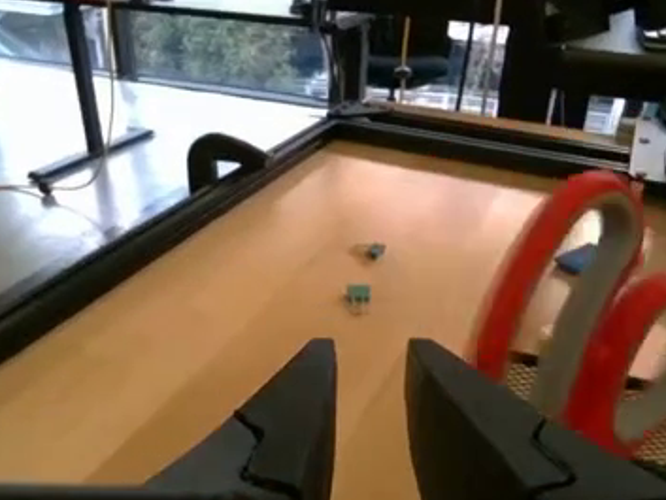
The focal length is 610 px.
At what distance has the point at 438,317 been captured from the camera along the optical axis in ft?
1.278

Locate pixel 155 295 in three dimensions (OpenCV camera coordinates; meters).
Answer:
(-0.118, 0.030, 0.401)

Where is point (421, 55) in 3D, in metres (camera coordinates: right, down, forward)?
(0.381, -0.841, 2.671)

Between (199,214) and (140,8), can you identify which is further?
(140,8)

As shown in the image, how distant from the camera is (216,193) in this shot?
0.515 meters

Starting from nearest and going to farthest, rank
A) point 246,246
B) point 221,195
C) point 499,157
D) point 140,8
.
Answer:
point 246,246
point 221,195
point 499,157
point 140,8

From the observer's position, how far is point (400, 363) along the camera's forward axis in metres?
0.349

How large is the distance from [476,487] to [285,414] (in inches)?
0.95

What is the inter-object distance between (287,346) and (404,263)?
129mm

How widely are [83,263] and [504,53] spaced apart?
72.5 cm

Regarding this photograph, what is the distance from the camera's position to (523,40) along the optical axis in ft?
2.914

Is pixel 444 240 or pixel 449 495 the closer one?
pixel 449 495

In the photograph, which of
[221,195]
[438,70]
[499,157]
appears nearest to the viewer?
[221,195]

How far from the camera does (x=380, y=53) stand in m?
2.631

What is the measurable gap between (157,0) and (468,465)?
2.491 m

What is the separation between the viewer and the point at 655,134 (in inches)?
25.82

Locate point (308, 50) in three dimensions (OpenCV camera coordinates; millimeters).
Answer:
(-155, -1237, 3803)

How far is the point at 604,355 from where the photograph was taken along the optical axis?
173 millimetres

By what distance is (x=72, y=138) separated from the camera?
3.345 meters

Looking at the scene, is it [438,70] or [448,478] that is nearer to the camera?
[448,478]

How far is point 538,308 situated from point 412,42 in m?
2.427

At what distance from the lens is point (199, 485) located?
5.7cm

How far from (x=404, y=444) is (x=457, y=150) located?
41.0 centimetres
